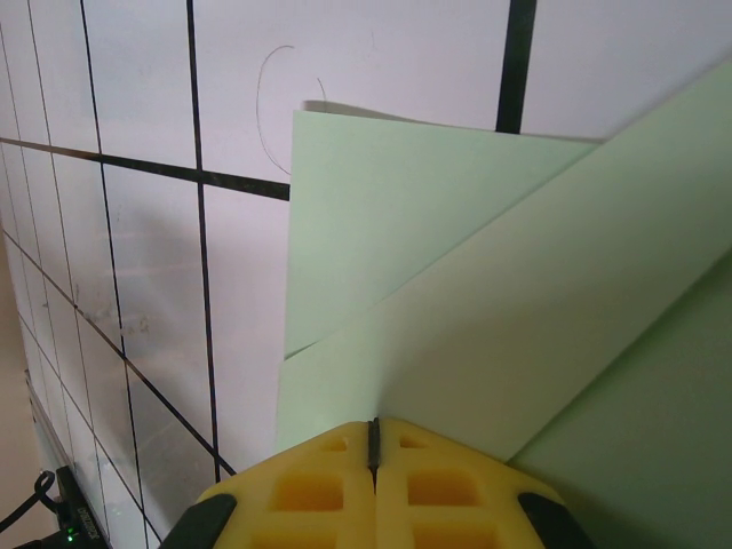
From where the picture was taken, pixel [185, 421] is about 18 cm away.
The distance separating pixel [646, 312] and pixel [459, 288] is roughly 3 cm.
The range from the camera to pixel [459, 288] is 8 cm.
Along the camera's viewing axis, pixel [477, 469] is 7 cm out.
